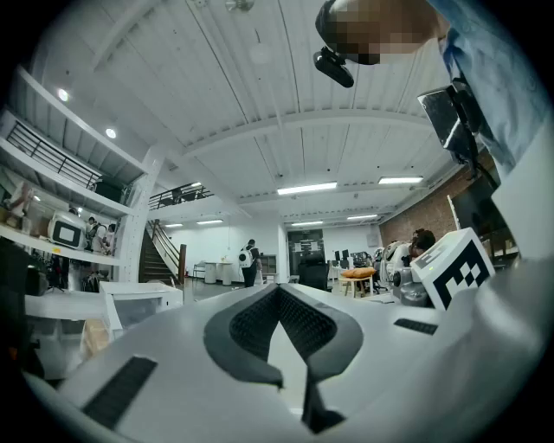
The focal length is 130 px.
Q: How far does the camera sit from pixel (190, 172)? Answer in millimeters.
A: I'd say 2042 millimeters.
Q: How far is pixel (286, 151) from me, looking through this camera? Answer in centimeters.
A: About 185.7 centimeters from the camera.
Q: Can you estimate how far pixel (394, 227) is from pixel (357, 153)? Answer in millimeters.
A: About 4365 millimeters apart.
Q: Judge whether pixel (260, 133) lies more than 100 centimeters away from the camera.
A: yes
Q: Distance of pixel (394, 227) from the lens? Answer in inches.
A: The depth is 171.3 inches.
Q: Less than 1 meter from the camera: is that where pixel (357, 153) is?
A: no
